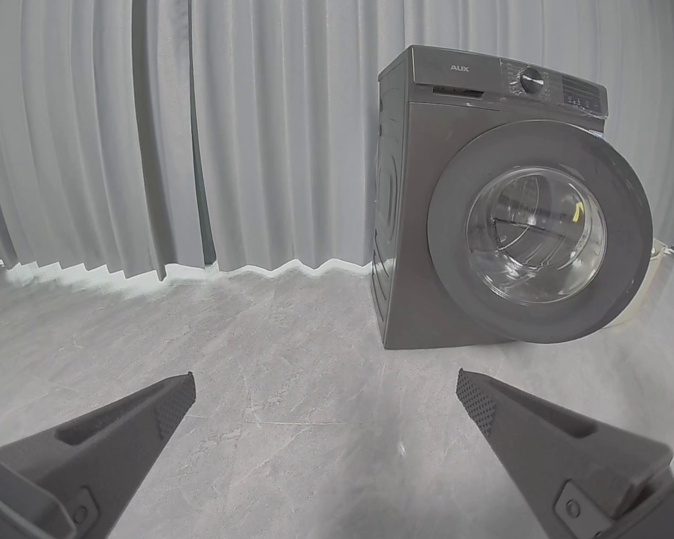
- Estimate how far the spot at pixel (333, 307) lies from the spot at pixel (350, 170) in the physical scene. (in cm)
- 56.2 centimeters.
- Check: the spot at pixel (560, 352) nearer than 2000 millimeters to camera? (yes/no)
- Yes.
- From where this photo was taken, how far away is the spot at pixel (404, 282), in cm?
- 74.2 centimeters.
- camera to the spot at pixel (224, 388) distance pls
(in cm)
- 73.8 centimeters.
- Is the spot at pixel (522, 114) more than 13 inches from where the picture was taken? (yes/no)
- Yes.
